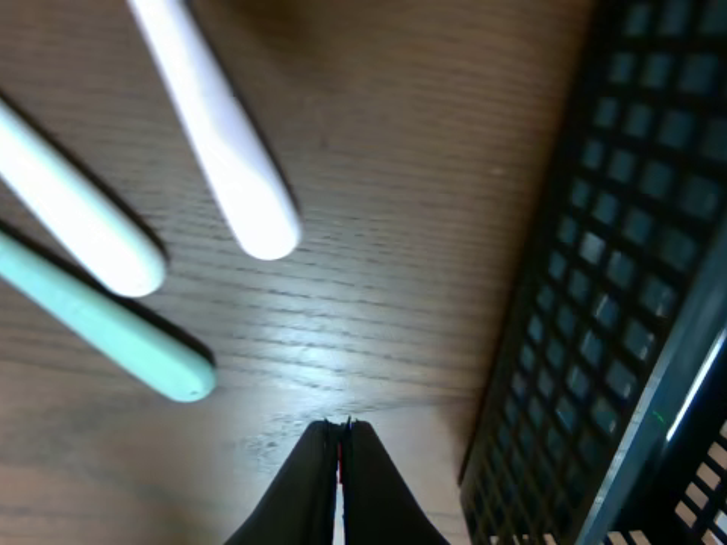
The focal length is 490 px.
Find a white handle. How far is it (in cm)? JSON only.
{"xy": [247, 186], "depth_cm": 16.0}
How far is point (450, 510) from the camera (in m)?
0.246
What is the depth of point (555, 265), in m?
0.152
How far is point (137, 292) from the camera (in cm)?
17.1
